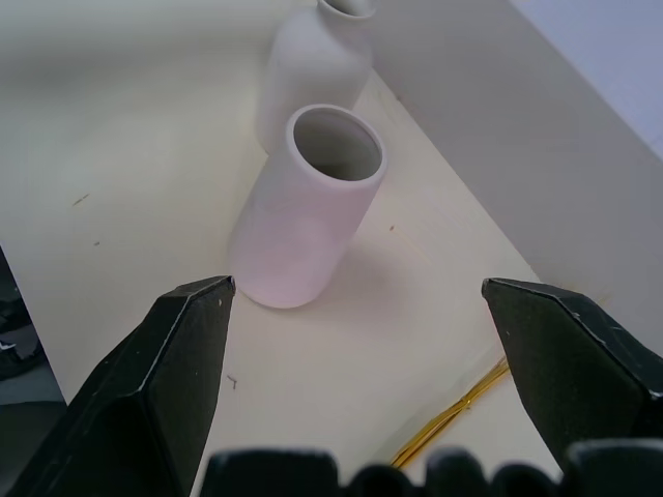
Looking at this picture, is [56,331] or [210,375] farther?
[56,331]

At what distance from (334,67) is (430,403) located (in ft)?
0.866

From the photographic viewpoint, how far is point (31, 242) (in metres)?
0.269

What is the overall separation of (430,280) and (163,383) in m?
0.339

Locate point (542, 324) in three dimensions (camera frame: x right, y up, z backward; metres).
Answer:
(0.042, -0.015, -0.079)

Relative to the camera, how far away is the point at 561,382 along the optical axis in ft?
0.242

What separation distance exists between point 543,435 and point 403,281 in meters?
0.287

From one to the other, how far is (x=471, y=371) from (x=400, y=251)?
0.398 ft

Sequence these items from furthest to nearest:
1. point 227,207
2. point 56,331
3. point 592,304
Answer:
1. point 227,207
2. point 56,331
3. point 592,304

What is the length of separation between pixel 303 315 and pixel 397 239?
127 mm

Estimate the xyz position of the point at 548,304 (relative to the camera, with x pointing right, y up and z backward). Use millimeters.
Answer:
(42, -11, -77)

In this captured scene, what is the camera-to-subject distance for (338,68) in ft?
0.956

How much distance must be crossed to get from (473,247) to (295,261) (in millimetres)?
248

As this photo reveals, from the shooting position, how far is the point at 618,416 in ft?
0.202

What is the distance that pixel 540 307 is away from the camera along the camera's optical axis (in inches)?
3.13

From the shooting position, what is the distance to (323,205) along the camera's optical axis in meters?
0.205

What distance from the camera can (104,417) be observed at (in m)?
0.055

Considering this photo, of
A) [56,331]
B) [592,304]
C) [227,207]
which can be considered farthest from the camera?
[227,207]

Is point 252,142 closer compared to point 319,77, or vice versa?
point 319,77

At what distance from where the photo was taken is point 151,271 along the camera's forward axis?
0.289m

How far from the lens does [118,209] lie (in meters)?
0.302

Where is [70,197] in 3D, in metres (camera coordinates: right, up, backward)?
(-0.185, 0.037, -0.293)
